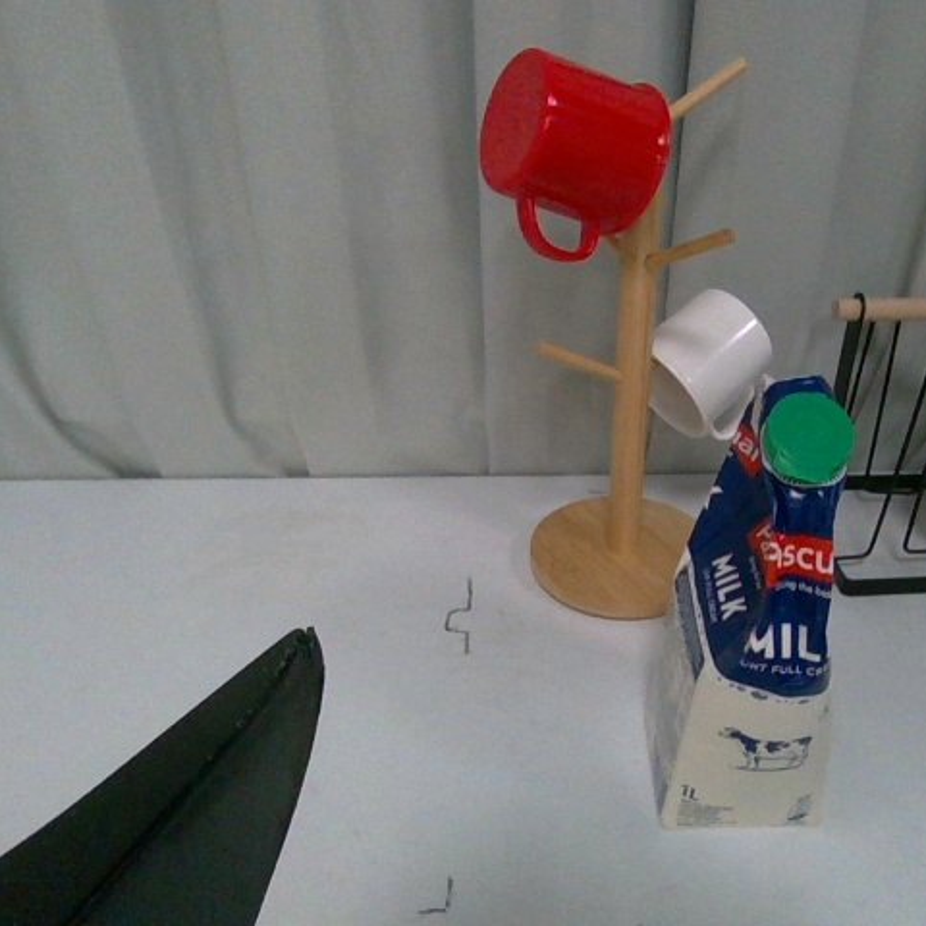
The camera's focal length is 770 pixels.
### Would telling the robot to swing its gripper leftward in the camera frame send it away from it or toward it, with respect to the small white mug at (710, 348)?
away from it

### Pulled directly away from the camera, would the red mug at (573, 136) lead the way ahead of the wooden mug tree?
no

